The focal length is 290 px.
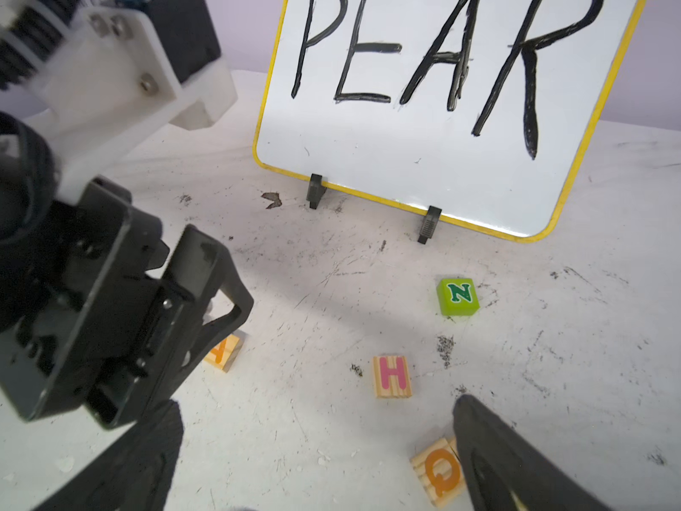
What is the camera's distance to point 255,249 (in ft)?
1.090

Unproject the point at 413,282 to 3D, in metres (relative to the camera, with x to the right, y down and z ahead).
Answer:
(0.075, 0.027, 0.313)

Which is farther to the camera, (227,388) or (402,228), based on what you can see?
(402,228)

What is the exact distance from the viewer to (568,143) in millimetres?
287

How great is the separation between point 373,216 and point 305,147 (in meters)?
0.117

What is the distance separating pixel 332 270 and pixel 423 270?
9.8cm

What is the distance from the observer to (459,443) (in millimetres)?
98

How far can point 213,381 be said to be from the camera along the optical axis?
0.258m

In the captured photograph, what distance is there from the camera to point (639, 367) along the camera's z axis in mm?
276

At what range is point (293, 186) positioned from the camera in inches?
15.16

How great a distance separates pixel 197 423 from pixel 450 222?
305 millimetres

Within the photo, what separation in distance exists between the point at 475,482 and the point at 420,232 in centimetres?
25.0

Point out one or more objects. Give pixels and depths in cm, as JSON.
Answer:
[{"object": "yellow-rimmed whiteboard", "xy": [418, 146], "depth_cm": 32.1}, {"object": "scuffed worktop", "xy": [572, 354], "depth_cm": 28.0}, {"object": "block", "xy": [224, 352], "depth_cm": 25.7}]

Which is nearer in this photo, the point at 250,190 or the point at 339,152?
the point at 339,152

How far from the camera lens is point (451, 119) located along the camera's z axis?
1.020 feet

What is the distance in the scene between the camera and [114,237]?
8.2cm

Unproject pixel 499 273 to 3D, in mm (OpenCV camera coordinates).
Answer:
(165, 17, 320)

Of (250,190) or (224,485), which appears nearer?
(224,485)
